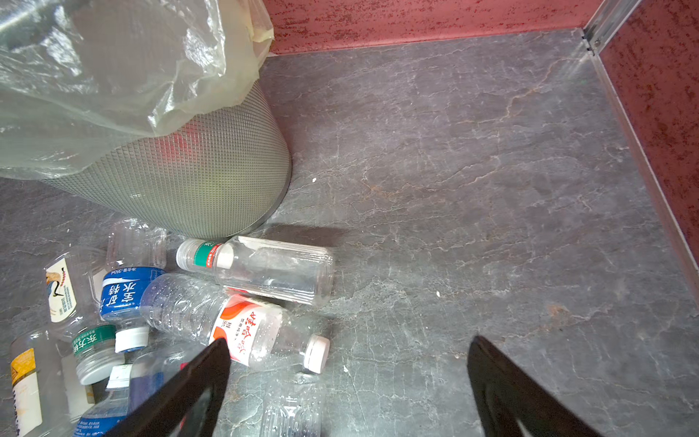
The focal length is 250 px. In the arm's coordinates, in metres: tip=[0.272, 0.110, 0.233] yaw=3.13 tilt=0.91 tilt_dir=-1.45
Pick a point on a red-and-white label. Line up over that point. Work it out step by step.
Red-and-white label: at (236, 325)
Where the gripper would land: (373, 339)
Offset right in the picture ≈ -0.141 m
Offset up in the picture ≈ 0.014 m
Picture right, in the arm's axes = (cos(yaw), sin(yaw)) = (cos(3.13), sin(3.13)) = (-1.000, 0.012)
Picture up, in the arm's axes = (-sin(yaw), cos(yaw)) = (-0.012, -1.000)
Move = offset right × picture right + offset up × picture up = -0.141 × (-1.000, 0.012) + 0.014 × (-0.012, -1.000) = (0.141, -0.016) m
Goal = tip + move = (0.272, 0.110) + (0.141, -0.016) = (0.413, 0.094) m
Distance to move = √(0.141² + (-0.016)²) = 0.142 m
Lined up to begin with (within 0.02 m)? 0.142 ≥ 0.02, so no
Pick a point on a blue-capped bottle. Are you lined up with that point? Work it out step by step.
Blue-capped bottle: at (137, 240)
Where the gripper would land: (373, 339)
Offset right in the picture ≈ -0.313 m
Offset up in the picture ≈ 0.116 m
Picture right, in the arm's axes = (cos(yaw), sin(yaw)) = (cos(3.13), sin(3.13)) = (-1.000, 0.012)
Picture up, in the arm's axes = (-sin(yaw), cos(yaw)) = (-0.012, -1.000)
Move = offset right × picture right + offset up × picture up = -0.313 × (-1.000, 0.012) + 0.116 × (-0.012, -1.000) = (0.312, -0.120) m
Goal = tip + move = (0.272, 0.110) + (0.312, -0.120) = (0.584, -0.010) m
Distance to move = √(0.312² + (-0.120)²) = 0.334 m
Lined up (within 0.02 m)? 0.334 ≥ 0.02, so no
